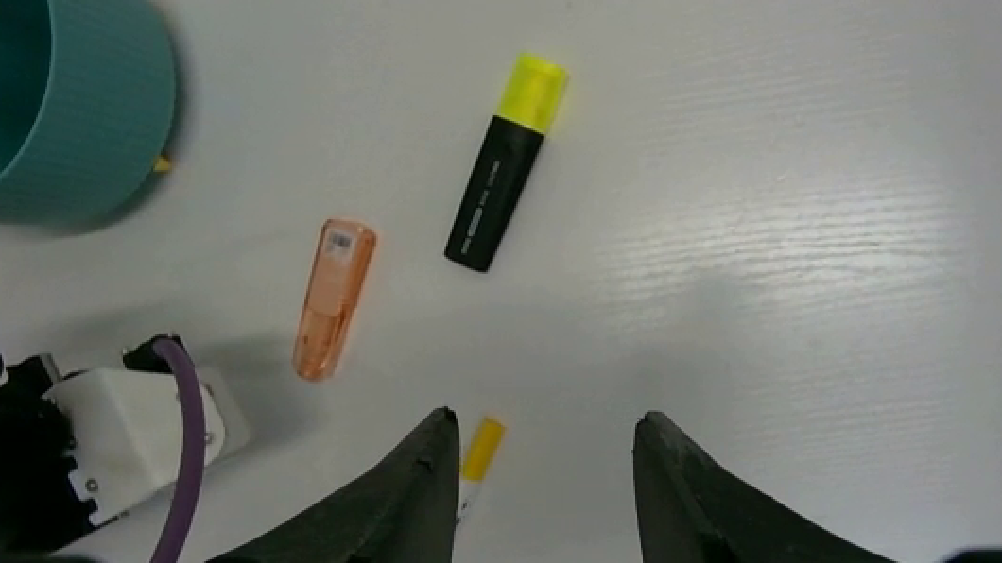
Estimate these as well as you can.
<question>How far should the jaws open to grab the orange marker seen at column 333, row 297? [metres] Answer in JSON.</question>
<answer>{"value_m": 0.025}</answer>
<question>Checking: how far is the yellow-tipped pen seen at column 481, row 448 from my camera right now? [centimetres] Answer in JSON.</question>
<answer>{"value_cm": 37.2}</answer>
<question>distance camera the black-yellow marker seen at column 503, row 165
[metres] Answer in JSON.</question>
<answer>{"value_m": 0.353}</answer>
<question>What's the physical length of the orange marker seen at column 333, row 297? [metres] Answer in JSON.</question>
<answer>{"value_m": 0.085}</answer>
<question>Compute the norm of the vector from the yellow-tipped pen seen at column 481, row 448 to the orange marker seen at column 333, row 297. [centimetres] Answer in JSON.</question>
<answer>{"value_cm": 10.7}</answer>
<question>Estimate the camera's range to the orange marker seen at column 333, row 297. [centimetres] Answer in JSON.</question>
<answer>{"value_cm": 37.6}</answer>
